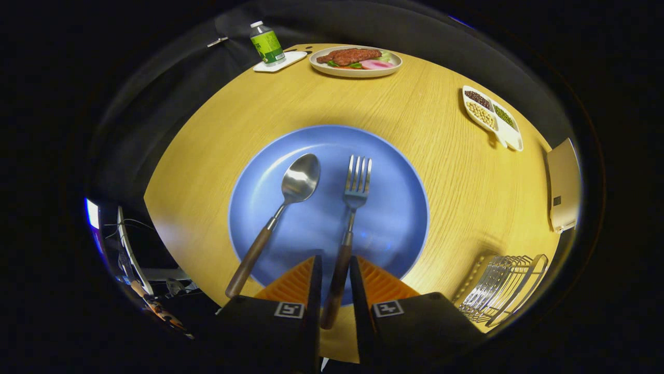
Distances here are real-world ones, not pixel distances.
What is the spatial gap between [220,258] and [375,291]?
0.642ft

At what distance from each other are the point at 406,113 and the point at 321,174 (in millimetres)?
165

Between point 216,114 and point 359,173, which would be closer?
point 359,173

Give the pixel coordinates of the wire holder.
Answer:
(503, 288)

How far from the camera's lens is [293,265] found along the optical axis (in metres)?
0.155

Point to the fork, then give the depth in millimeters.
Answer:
[350, 217], 160 millimeters

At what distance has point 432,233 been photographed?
154 mm

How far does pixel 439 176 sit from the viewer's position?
0.563 feet

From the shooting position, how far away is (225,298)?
154mm

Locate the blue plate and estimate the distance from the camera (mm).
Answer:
(400, 207), 160 mm

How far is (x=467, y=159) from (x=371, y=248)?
0.185 metres

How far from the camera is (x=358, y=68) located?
247 millimetres

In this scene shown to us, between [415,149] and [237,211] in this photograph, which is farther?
[415,149]

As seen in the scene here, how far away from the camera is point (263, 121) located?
0.736 feet

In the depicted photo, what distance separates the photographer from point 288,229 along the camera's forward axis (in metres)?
0.166

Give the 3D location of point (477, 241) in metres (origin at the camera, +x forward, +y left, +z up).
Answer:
(0.141, -0.167, -0.065)

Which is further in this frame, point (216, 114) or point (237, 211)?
point (216, 114)

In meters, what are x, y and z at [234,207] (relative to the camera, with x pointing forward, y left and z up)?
(0.160, 0.110, -0.017)

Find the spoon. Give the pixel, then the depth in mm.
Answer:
(280, 207), 167 mm

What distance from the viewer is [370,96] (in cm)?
22.4

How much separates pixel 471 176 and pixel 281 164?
237mm
